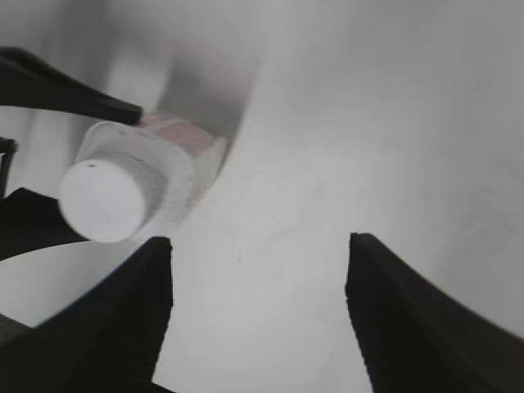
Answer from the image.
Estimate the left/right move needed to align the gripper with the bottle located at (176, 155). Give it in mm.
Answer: left: 39
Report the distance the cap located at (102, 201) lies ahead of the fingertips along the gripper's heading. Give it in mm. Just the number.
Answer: 55
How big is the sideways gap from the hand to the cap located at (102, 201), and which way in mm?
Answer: left: 66
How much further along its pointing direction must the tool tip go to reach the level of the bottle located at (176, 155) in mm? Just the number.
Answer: 84
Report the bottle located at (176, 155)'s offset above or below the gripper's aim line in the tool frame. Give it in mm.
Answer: up: 4
